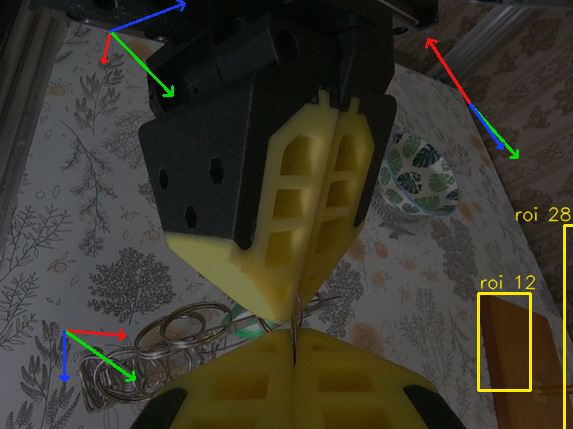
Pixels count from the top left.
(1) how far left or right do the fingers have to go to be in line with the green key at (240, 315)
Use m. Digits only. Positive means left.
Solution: 0.040
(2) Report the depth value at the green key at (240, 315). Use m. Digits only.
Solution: 0.289
